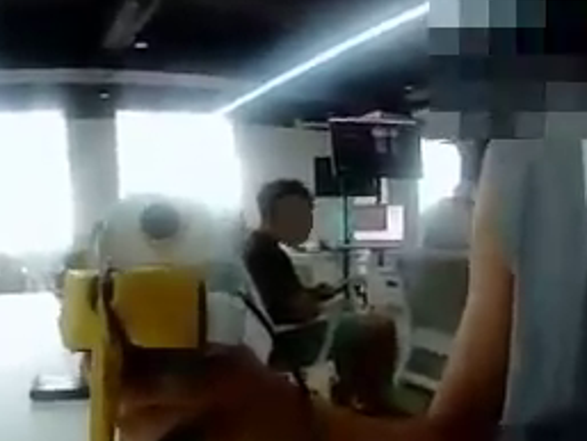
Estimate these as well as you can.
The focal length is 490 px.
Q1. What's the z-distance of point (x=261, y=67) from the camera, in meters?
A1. 5.26

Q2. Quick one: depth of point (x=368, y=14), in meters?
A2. 4.17

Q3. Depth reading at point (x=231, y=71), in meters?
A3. 5.22

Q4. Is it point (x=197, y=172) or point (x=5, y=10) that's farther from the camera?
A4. point (x=197, y=172)

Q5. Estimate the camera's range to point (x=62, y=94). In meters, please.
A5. 4.76

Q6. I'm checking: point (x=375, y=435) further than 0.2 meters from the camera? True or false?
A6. True.

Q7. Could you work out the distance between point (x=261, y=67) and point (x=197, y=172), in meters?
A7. 1.41

